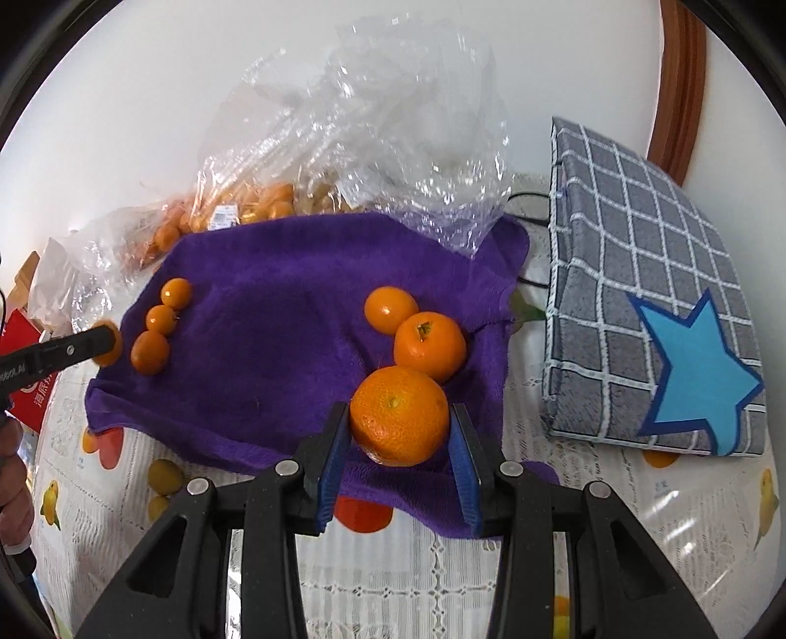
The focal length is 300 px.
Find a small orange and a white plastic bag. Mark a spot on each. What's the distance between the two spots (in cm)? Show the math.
Small orange: pixel (430, 342), depth ~ 16.1 cm
White plastic bag: pixel (399, 130), depth ~ 22.5 cm
Gap across the image ~ 18.7 cm
Depth gap = 22.5 - 16.1 = 6.4 cm
Distance = sqrt(gap across the image**2 + depth gap**2) = sqrt(18.7**2 + 6.4**2) = 19.8 cm
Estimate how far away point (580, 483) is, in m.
0.136
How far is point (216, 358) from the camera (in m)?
0.209
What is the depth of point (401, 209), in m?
0.235
